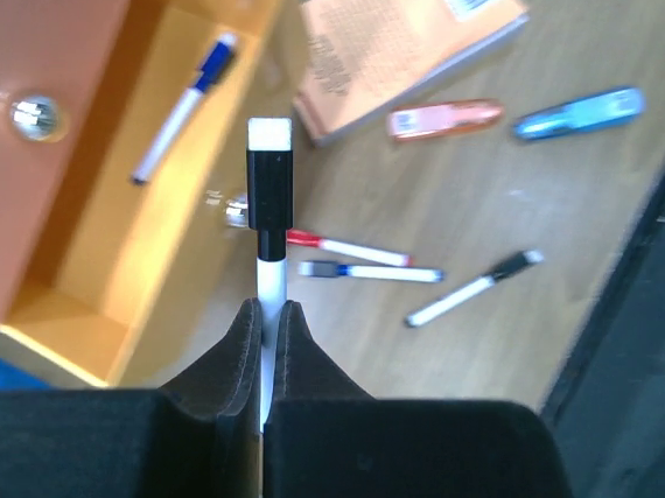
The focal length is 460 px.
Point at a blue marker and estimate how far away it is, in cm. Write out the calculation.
Pixel: (609, 109)
Opposite edges: (575, 101), (584, 132)
Apparent size = sqrt((584 - 575)**2 + (132 - 101)**2) = 32 px
Real size ~ 2.4 cm
Depth = focal length * real size / apparent size = 460 * 2.4 / 32 = 34.5 cm
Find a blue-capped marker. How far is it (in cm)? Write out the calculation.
Pixel: (219, 56)
Opposite edges: (138, 184), (234, 35)
Apparent size = sqrt((234 - 138)**2 + (184 - 35)**2) = 177 px
Real size ~ 11.1 cm
Depth = focal length * real size / apparent size = 460 * 11.1 / 177 = 28.8 cm
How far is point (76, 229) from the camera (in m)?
0.308
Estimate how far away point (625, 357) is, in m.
0.339
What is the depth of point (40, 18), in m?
0.183
